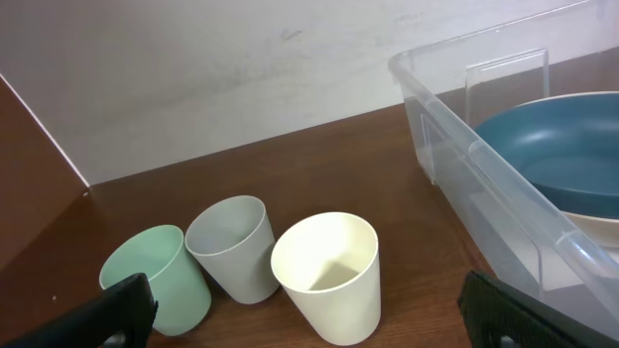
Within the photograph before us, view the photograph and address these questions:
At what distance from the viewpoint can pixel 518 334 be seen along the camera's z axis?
71 mm

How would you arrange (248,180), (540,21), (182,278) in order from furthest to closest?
1. (248,180)
2. (540,21)
3. (182,278)

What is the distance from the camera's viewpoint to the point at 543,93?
39.9 cm

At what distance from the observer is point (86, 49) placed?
56.3 cm

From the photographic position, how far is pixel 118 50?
563 millimetres

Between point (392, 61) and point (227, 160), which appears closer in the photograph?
point (392, 61)

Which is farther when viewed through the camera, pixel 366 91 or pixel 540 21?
pixel 366 91

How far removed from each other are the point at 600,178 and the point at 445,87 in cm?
18.4

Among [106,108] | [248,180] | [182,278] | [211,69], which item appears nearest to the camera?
[182,278]

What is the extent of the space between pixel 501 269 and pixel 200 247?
25.0 centimetres

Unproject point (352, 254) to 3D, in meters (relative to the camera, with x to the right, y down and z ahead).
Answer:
(0.035, 0.066, 0.264)

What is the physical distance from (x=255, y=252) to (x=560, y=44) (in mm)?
417

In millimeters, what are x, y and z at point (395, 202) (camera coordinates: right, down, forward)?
(100, 34, 376)

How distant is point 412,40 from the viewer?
55.2cm

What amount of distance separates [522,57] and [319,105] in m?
0.327

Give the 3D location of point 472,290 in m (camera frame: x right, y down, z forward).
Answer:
(0.046, 0.033, 0.090)

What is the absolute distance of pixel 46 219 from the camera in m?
0.593

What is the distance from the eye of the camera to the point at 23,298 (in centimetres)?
42.4

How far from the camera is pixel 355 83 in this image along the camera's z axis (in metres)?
0.588

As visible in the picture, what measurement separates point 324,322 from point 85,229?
0.497m

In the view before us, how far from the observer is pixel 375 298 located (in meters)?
0.227

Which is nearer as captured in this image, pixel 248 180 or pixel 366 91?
pixel 248 180

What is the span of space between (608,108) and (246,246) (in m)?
0.385
